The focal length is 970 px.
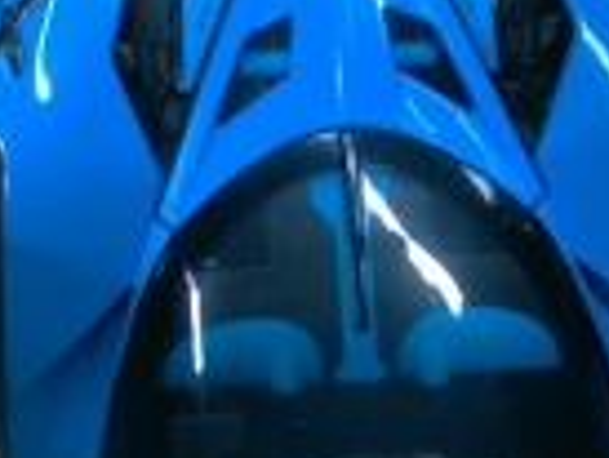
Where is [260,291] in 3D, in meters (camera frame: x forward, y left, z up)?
(0.070, 0.003, -0.004)

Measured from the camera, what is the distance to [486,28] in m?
0.073

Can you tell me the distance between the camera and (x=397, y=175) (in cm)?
7.0

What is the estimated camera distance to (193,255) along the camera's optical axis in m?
0.070

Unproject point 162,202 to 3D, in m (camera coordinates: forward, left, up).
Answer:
(0.071, 0.010, 0.002)

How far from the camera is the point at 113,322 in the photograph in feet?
0.231

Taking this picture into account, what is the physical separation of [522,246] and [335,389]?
1.7cm

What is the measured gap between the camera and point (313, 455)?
0.229 feet

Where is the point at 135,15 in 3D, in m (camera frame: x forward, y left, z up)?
(0.073, 0.013, 0.016)

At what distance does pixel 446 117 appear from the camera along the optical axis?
0.071 metres

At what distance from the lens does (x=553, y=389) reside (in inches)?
2.75

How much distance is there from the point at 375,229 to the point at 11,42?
0.102 feet

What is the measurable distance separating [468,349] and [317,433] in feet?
0.040

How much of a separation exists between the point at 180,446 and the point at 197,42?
3.0 cm

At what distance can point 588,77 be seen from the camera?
0.071 metres

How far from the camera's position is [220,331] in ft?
0.228
